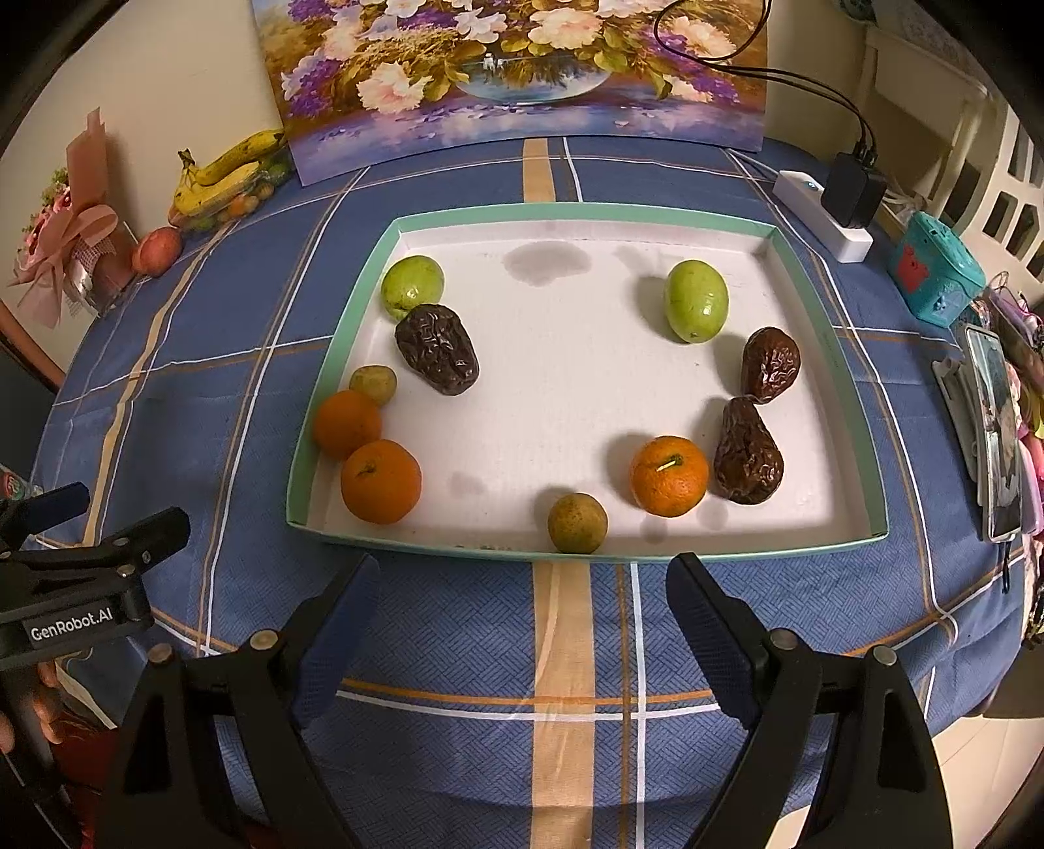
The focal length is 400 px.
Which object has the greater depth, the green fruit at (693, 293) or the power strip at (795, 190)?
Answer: power strip
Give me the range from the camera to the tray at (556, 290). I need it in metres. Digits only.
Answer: 0.24
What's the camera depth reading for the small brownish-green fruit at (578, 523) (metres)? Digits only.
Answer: 0.16
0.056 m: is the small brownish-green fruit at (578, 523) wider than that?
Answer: no
